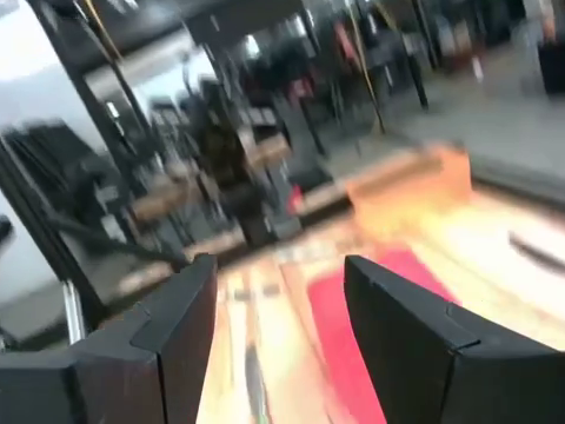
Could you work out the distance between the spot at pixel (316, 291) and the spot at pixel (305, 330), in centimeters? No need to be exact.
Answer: 6cm.
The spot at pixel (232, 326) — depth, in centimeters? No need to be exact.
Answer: 44cm.
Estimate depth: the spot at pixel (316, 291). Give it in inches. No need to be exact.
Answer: 17in.
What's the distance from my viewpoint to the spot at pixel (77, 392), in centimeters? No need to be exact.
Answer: 3cm.
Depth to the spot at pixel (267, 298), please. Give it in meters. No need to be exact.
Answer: 0.46m.
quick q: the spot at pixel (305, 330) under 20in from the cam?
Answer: Yes.
